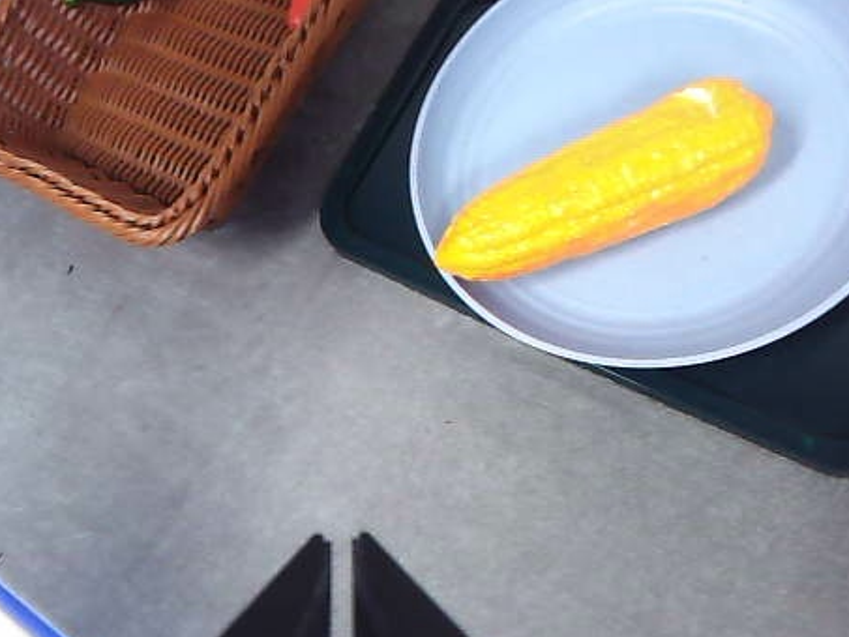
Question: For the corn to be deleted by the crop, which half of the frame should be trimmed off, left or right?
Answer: right

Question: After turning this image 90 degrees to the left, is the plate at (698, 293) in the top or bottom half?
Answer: top

